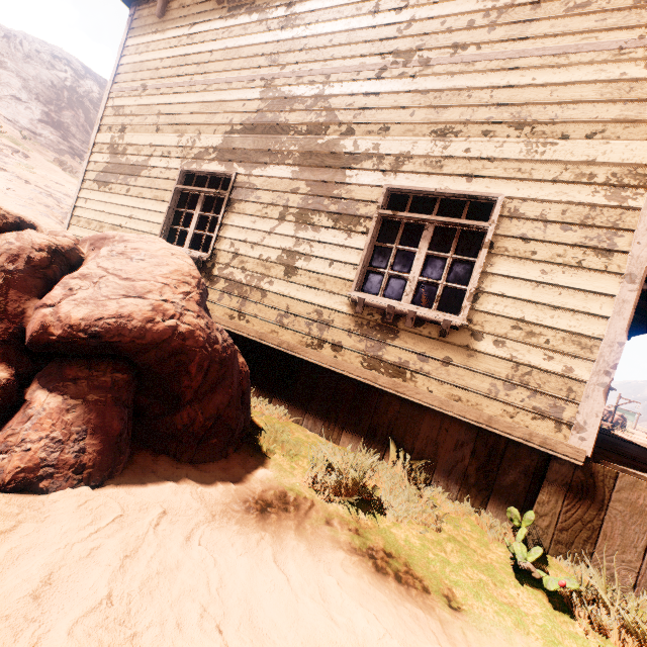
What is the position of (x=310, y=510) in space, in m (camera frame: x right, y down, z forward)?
(-0.10, 1.49, 2.58)

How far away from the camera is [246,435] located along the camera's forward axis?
3576 mm

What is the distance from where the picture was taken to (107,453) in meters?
2.21

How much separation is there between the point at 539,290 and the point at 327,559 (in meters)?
3.13

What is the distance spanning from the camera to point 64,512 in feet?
5.96

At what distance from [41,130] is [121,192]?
112 ft

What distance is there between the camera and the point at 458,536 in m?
2.86

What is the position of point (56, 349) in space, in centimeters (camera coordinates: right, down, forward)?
(-187, 18, 226)

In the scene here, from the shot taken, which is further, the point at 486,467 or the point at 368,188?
the point at 368,188

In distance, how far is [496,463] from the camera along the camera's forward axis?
3.38 m

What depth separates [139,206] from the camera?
6.36 meters

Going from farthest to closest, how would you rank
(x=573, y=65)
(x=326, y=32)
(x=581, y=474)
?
1. (x=326, y=32)
2. (x=573, y=65)
3. (x=581, y=474)

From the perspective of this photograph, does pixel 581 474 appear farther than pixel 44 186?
No

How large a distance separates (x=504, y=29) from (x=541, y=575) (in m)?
5.55

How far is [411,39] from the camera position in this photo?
14.1 ft

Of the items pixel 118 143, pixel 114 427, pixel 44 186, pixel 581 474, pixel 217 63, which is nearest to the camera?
pixel 114 427

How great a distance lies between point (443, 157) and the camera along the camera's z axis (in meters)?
3.92

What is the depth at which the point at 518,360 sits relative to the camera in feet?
10.9

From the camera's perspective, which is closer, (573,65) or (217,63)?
(573,65)

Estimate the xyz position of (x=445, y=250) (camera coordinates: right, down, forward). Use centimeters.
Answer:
(408, -246, 1084)

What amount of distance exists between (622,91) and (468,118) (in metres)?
1.41

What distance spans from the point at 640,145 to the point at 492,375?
103 inches

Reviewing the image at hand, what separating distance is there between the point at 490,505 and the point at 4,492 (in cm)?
397
